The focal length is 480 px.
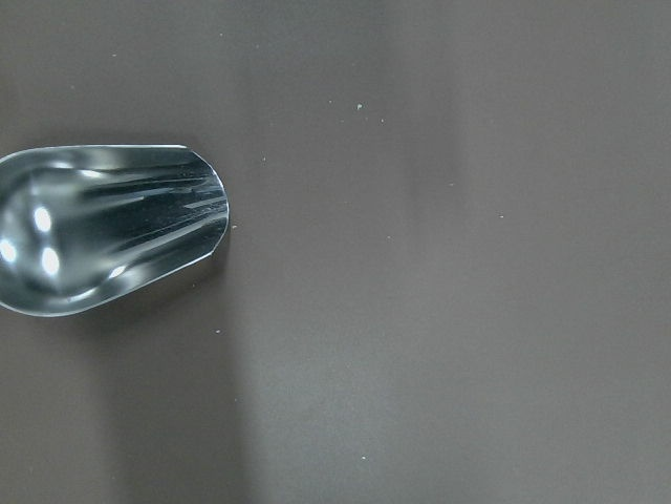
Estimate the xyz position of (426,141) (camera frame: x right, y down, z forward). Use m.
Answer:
(0.058, -0.071, 0.315)

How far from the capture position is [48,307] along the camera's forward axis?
287 millimetres

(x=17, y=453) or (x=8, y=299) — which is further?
(x=17, y=453)

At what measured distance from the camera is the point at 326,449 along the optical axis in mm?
331

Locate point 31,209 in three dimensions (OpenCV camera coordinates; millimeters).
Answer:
(-177, -24, 282)

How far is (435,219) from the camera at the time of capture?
1.049 ft

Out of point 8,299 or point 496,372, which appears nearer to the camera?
point 8,299

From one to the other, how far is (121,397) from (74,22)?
242 millimetres

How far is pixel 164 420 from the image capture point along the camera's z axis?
12.79 inches

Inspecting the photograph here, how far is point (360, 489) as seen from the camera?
335 mm

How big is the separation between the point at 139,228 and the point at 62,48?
124 mm

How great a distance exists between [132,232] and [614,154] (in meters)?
0.314

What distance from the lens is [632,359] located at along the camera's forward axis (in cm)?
33.3

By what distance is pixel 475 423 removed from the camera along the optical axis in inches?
13.10

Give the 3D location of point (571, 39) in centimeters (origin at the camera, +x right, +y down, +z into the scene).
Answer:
(15.2, -13.6, 31.2)

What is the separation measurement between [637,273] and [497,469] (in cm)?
16.5

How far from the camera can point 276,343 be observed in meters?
0.323

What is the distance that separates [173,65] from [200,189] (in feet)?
0.262

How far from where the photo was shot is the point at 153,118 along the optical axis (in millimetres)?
308

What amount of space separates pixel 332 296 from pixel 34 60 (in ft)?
0.791
